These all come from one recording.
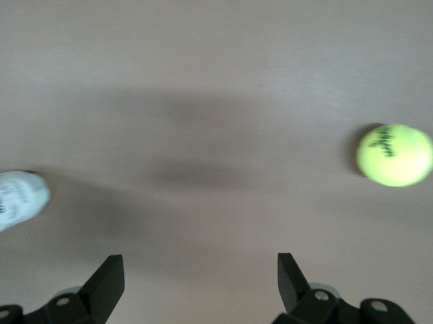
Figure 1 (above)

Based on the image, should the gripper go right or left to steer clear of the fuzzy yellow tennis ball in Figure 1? Left.
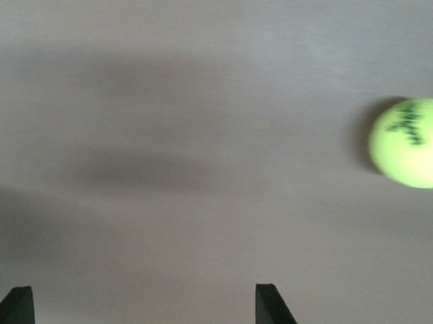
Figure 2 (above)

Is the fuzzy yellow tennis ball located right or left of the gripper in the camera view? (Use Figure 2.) Right.
